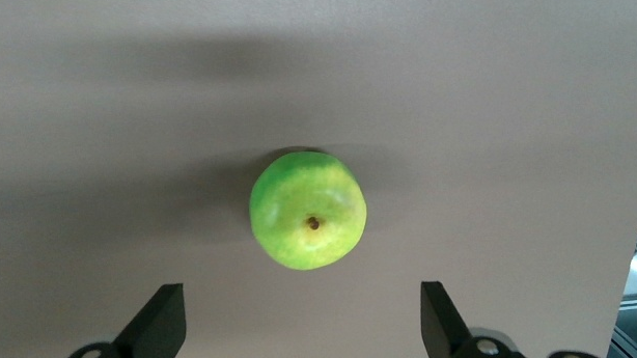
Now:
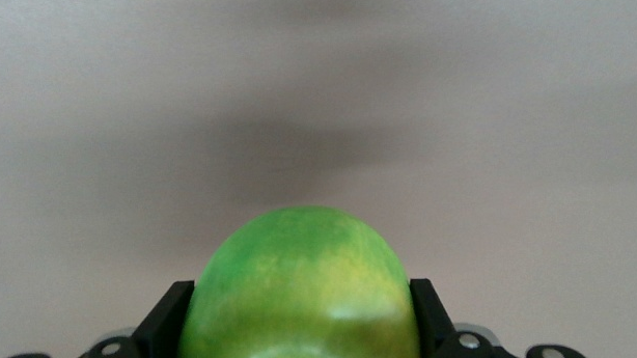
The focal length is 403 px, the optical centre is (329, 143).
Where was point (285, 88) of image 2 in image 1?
[52, 102]
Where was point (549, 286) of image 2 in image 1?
[343, 316]
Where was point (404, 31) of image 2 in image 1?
[184, 51]
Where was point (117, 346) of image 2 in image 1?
on the gripper
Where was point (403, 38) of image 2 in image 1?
[183, 59]
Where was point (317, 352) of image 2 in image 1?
moved
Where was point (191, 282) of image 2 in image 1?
on the gripper
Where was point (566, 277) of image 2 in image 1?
[358, 305]
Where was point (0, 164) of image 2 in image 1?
out of view
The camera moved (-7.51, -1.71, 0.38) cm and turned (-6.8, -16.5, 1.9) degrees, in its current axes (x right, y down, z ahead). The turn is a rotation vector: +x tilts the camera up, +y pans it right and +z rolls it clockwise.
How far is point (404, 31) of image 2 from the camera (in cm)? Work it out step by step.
Same point in image 1: (184, 51)
Lens distortion: small
Without the rotation = (184, 51) rotated by (6.8, 16.5, -1.9) degrees = (300, 9)
Parallax in x = 300 - 404 = -104 px
Pixels from centre = 300 - 329 = -29 px
Depth = (focal length * move right - pixels from centre * move ahead) / parallax = (403 * (-7.51) - (-29) * 0.38) / (-104) = (-3026.53 - (-11.02)) / (-104) = -3015.51 / (-104) = 29.0 cm
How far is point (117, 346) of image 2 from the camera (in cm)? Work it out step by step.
Same point in image 1: it moves with the camera, so can't triangulate
Depth ~ 10.7 cm
